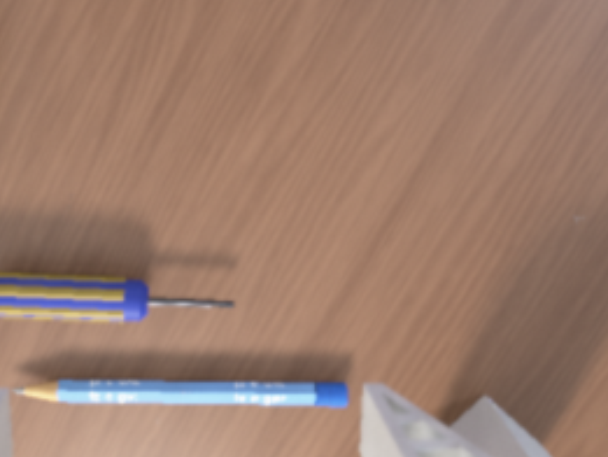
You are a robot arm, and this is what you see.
The distance separating the pencil located at [192, 392] and the screwdriver located at [73, 297] is roughly 7.0 centimeters.
In this image, the depth of the screwdriver located at [73, 297] is roughly 31.6 centimeters.
The distance between the camera and pixel [366, 10] comes out to 31.3 centimeters.
In this image, the depth of the pencil located at [192, 392] is roughly 34.7 centimeters.
Pixel [245, 218] lies at roughly 33.4 centimeters from the camera.
From the viewpoint of this photo, pixel [75, 106] is 30.7 centimeters away.
